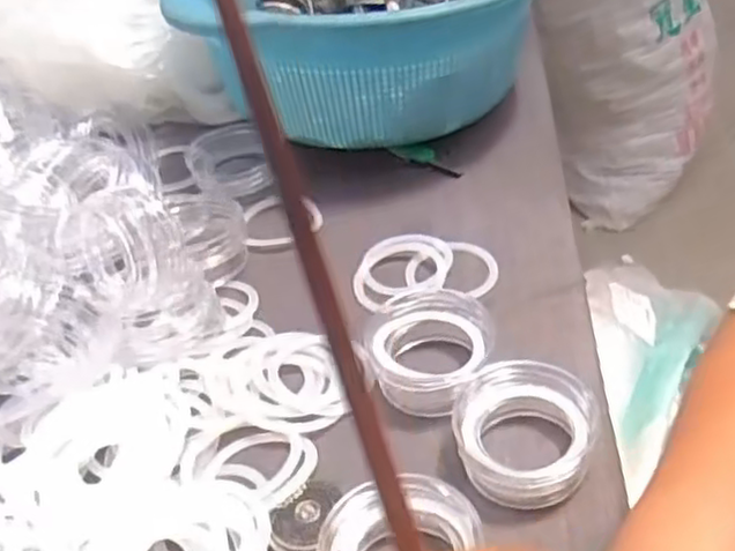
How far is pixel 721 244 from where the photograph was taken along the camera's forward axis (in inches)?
82.13

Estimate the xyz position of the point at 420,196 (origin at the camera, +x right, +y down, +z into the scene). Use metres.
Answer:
(0.038, -0.056, 0.578)

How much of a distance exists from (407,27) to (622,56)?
3.490ft

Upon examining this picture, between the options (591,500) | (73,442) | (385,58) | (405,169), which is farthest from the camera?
(405,169)

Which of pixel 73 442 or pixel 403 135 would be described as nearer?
pixel 73 442

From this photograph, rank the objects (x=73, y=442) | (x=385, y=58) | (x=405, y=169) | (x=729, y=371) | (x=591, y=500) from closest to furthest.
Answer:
(x=729, y=371)
(x=591, y=500)
(x=73, y=442)
(x=385, y=58)
(x=405, y=169)

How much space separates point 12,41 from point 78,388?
33.0 cm

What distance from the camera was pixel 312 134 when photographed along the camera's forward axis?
58.6 cm

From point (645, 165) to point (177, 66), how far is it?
1.173 metres

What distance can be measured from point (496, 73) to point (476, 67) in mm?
29

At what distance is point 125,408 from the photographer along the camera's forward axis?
1.419 feet

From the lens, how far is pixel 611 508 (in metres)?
0.367

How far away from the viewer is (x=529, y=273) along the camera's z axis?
0.497 m

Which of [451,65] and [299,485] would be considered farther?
[451,65]

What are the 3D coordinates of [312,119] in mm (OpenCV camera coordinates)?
(-38, -110, 576)

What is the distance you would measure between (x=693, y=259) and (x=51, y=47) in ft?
5.981

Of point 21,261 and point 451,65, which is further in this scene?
point 451,65

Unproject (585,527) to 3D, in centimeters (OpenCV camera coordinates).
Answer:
(10.0, 11.6, 36.0)

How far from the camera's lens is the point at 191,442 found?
419 mm

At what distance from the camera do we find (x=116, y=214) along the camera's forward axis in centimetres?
43.0

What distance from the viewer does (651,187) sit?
1.595 m

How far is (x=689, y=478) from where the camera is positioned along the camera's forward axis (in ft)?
0.748

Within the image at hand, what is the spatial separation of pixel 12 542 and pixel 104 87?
0.390 m
